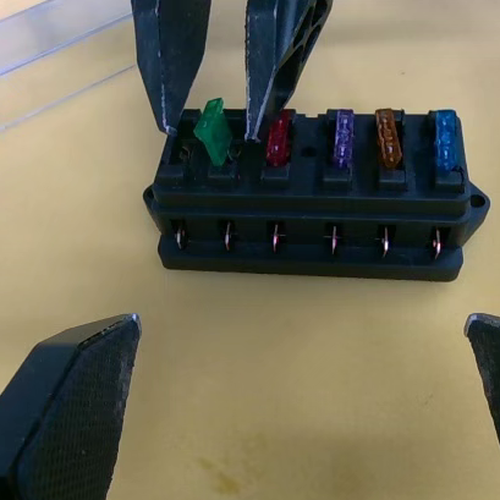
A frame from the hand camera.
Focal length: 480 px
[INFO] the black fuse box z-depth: 14 cm
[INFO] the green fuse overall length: 2 cm
